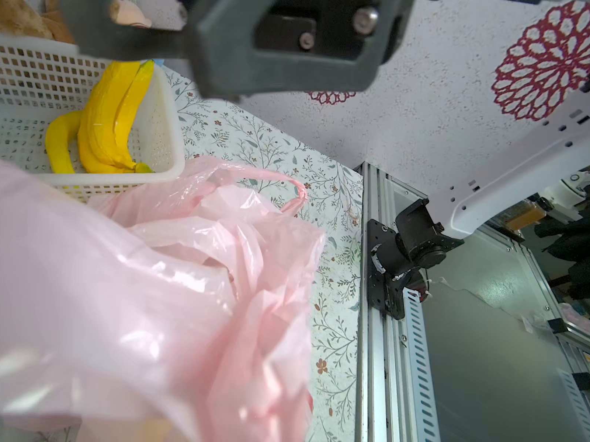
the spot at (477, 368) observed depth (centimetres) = 49
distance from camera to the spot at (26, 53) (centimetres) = 29
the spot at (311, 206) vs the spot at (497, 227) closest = spot at (311, 206)
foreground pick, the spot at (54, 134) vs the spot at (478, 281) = spot at (54, 134)
